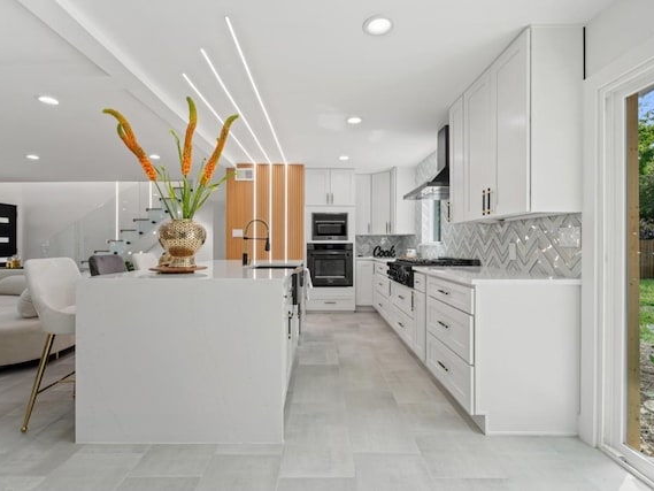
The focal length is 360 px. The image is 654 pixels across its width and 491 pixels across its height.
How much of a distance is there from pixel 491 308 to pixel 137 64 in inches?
110

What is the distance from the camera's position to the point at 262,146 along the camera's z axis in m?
4.55

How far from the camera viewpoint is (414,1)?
1.85 meters

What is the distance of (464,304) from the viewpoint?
84.0 inches

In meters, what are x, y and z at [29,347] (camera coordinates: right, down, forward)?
(-2.45, 0.84, 2.97)

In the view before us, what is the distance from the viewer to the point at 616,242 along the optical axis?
1.86 metres

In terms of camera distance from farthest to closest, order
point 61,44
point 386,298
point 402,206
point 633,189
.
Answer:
point 402,206 > point 386,298 > point 61,44 > point 633,189

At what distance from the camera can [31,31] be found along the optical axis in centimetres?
210

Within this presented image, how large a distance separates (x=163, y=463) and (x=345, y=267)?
4.15 metres

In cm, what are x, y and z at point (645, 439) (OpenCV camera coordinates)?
(155, 95, 177)

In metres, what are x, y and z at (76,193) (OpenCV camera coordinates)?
(-6.23, -1.28, 8.96)

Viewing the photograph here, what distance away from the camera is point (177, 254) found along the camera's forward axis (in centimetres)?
206

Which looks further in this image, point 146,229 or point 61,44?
point 146,229

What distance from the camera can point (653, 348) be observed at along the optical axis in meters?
1.74

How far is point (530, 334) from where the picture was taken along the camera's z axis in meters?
2.02

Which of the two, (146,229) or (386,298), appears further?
(146,229)

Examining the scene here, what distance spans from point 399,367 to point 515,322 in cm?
134

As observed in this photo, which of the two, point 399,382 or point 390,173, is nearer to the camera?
point 399,382

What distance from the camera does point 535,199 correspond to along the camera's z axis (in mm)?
2043

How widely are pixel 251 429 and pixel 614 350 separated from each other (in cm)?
192

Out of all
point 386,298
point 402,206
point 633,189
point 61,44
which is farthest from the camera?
point 402,206

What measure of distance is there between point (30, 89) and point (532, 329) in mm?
4017

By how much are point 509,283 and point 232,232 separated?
13.8 feet
